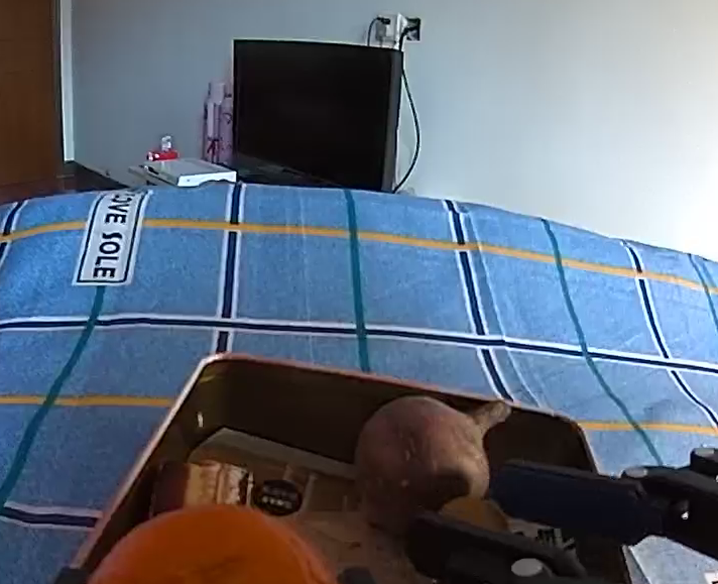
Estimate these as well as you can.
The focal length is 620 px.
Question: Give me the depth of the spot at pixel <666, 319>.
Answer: Around 439 millimetres.

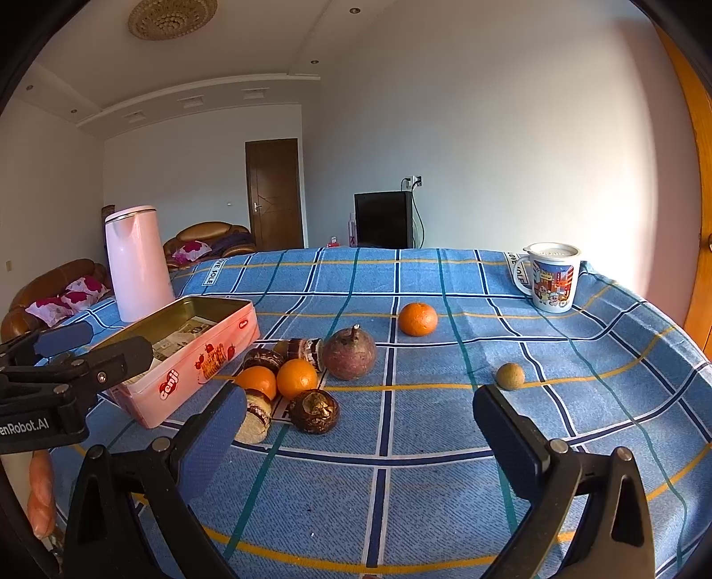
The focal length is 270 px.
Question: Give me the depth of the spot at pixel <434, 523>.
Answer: Around 113 millimetres.

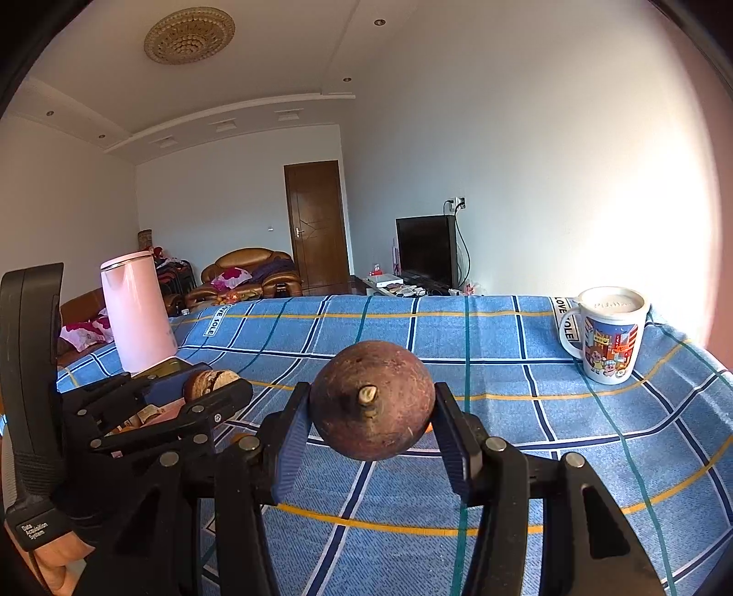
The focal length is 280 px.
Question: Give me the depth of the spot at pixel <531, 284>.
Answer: Around 1207 millimetres.

